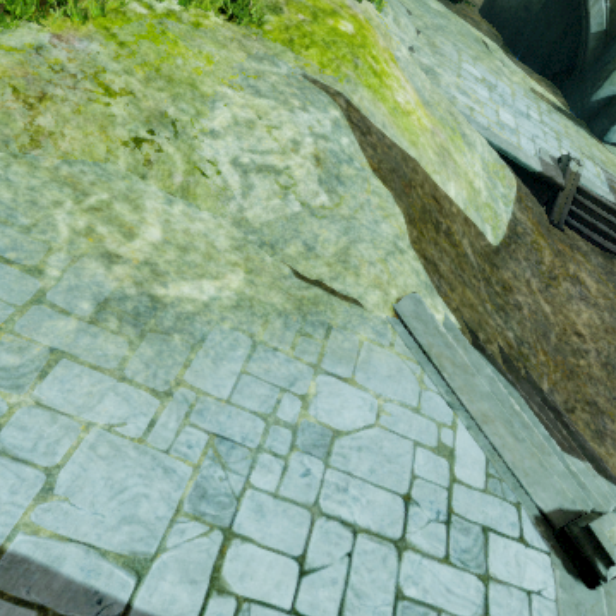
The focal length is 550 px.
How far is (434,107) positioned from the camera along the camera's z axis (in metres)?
13.0

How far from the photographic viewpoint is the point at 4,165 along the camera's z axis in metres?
6.49

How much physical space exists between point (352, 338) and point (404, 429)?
1.33 m

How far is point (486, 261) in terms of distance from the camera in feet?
35.9

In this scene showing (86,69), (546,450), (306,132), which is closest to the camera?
(546,450)

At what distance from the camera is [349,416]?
573 centimetres

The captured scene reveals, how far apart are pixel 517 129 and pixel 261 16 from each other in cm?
884

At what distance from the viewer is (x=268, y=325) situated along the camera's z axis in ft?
20.5

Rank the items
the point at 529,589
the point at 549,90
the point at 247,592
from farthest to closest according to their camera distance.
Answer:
1. the point at 549,90
2. the point at 529,589
3. the point at 247,592

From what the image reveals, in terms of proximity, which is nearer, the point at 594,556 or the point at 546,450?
the point at 594,556

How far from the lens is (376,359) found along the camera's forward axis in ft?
21.4

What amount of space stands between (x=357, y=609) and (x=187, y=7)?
8644 mm

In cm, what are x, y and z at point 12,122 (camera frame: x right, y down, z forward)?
(-307, -190, 685)

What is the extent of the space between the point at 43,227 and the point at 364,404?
3.64 metres

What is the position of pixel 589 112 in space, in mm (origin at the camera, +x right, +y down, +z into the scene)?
(10485, -7161, 20208)

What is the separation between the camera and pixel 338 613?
4.17 metres

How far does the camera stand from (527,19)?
73.0 ft

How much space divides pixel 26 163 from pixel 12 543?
167 inches

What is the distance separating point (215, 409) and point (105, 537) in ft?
4.91

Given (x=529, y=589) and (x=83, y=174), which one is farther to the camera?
(x=83, y=174)

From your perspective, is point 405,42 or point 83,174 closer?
point 83,174

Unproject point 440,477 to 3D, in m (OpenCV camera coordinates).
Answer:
(1.42, 1.83, 5.57)

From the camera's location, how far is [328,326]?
21.7ft
